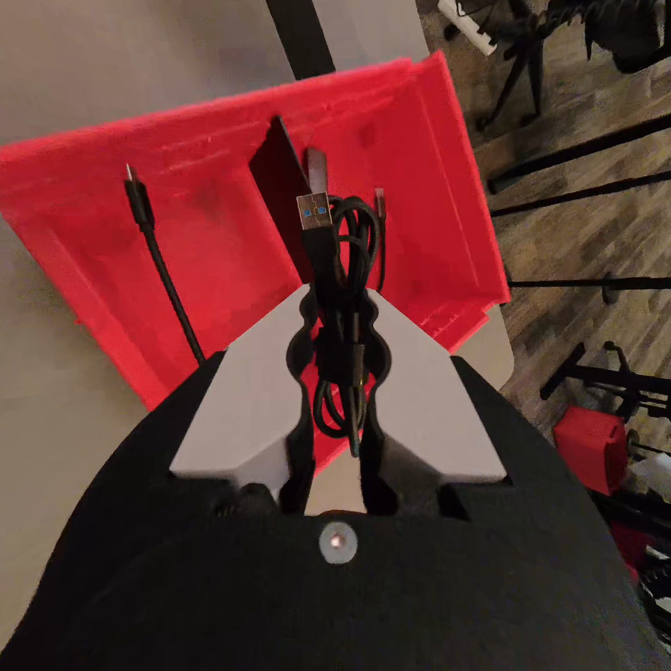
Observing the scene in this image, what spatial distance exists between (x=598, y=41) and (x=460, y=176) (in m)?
1.321

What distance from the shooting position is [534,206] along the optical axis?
1243mm

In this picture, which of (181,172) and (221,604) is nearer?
(221,604)

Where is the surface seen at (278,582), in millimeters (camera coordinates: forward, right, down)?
(47, -8, 34)

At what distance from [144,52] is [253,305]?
0.196 metres

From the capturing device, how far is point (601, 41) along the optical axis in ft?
3.235

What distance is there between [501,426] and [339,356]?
79 millimetres

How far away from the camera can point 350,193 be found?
0.314m

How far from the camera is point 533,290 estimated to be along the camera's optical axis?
183.2cm

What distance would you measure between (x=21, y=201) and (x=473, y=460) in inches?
8.64

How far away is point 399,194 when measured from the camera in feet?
1.039

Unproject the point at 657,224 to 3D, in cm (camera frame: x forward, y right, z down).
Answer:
(273.5, 281.4, -98.1)

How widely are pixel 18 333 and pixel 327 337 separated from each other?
20.6 centimetres

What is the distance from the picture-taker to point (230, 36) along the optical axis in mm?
247

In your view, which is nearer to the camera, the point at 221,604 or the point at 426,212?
the point at 221,604

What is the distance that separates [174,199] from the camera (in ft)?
0.776

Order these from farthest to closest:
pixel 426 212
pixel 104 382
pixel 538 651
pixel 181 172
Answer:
pixel 426 212 → pixel 104 382 → pixel 181 172 → pixel 538 651

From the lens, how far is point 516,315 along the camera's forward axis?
176.8cm

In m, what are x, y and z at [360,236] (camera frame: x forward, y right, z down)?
(0.131, 0.010, -0.042)

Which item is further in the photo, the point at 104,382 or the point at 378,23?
the point at 378,23

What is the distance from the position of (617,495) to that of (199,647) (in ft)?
10.216

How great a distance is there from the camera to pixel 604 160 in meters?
2.143

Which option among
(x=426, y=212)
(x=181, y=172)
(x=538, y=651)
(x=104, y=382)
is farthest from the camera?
(x=426, y=212)
